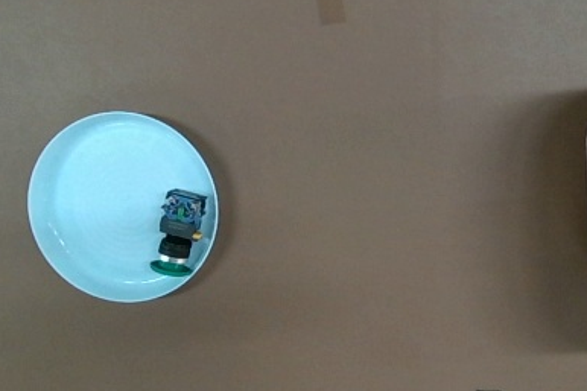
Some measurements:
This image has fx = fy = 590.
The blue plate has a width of 18.5 cm.
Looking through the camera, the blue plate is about 57.3 cm away.
